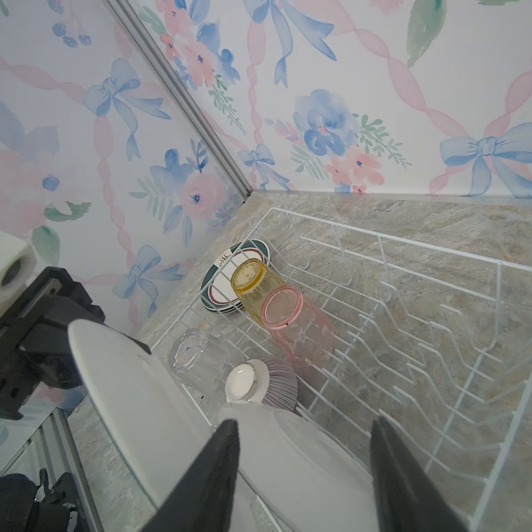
A gripper heading camera-left to come level with the yellow tumbler seen at (252, 280) halts here. Which error is this, stopped short or overshot? stopped short
Which edge of the image, left or right, is the yellow tumbler seen at (252, 280) closer to than the gripper is? left
